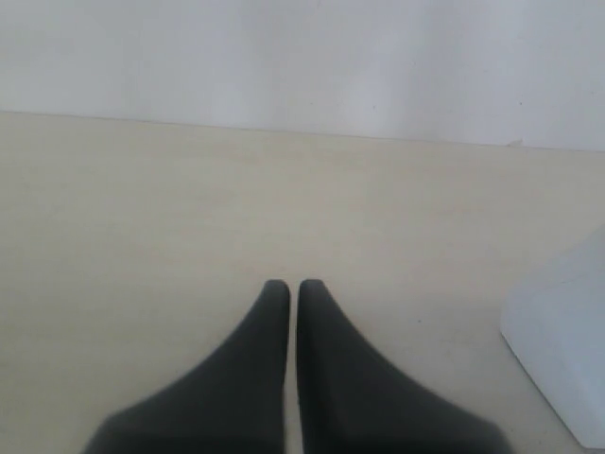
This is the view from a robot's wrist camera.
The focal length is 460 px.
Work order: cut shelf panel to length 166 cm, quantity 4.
Who's closer to the camera, pixel [354, 26] or pixel [131, 304]? Reply in plain English.

It looks like pixel [131, 304] is nearer.

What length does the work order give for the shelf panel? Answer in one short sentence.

The shelf panel length is 166 cm.

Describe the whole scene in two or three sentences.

A light wood-coloured surface fills most of the view, with a plain pale wall behind it. Two dark gripper fingers reach in from the bottom edge, close together. Part of a white or pale grey object with a rounded corner shows at the right edge.

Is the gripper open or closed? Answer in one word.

Closed

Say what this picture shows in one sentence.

A pair of dark gripper fingers is over a mostly bare, light wood-coloured surface, with a pale object partly in view on the right.

What's the range from the camera to pixel [49, 172]? A rough figure will do. Reply in plain English.

Roughly 0.54 metres.

Looking at this photo, what's the depth of the table near [142, 208]? A rough figure will do. Reply in plain English.

Looks like 0.49 metres.

In terms of distance from the camera, does pixel [57, 356] exceed pixel [442, 99]? True or false?

False

